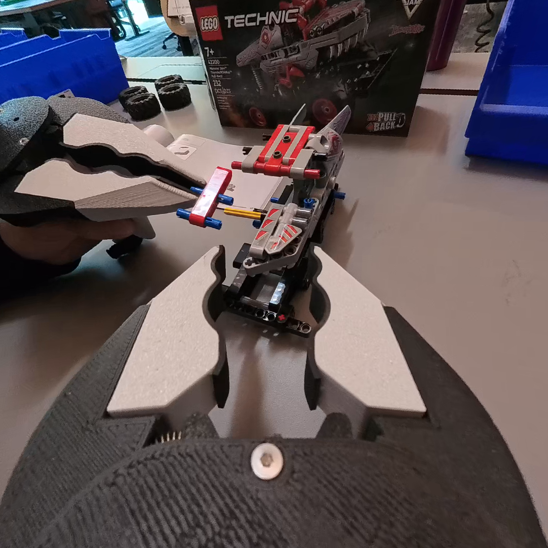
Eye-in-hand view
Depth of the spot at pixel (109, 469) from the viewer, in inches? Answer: 1.9 inches
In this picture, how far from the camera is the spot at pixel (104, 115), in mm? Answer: 162 millimeters
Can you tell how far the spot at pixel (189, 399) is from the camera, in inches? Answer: 2.6 inches
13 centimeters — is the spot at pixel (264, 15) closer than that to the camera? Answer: no
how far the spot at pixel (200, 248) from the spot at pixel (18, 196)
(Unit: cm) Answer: 13.0 centimeters
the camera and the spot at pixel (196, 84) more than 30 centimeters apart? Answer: yes
